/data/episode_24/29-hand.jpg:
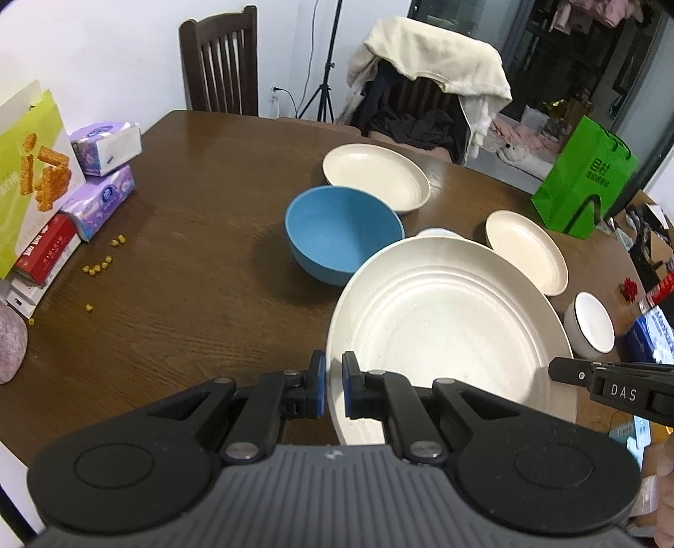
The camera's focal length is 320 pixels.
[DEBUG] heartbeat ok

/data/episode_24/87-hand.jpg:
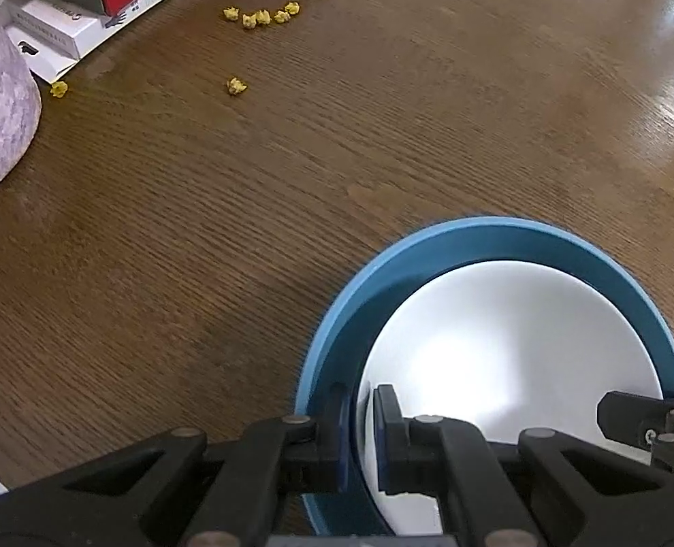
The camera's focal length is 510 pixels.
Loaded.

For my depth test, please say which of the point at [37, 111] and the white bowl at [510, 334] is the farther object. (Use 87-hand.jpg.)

The point at [37, 111]

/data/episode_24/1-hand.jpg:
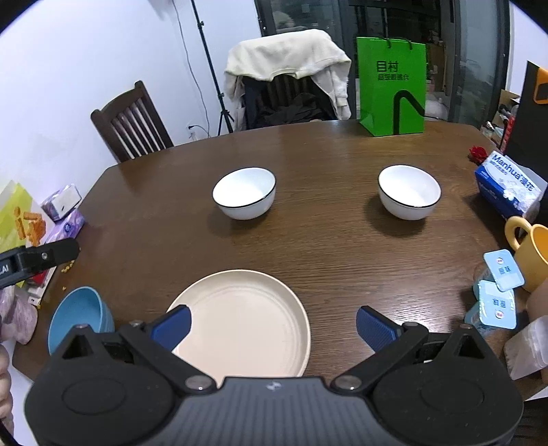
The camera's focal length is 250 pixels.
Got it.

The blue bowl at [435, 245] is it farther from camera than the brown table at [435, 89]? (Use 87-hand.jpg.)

No

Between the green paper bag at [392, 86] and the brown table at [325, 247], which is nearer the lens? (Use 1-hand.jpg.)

The brown table

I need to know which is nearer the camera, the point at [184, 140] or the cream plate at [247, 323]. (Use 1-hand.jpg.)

The cream plate at [247, 323]

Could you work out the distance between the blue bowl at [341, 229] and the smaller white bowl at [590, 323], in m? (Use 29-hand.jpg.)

Approx. 0.471 m

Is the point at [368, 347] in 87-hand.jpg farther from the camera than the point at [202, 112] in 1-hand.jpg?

No

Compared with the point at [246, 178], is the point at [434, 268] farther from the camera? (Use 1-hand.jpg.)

No

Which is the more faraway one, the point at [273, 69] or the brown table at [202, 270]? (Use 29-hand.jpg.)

The point at [273, 69]

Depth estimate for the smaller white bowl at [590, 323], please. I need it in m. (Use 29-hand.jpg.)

Approx. 0.425 m

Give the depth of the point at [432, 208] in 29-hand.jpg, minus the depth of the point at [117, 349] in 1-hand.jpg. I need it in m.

0.476 m

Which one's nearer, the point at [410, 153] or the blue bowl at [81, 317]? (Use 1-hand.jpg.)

The blue bowl at [81, 317]

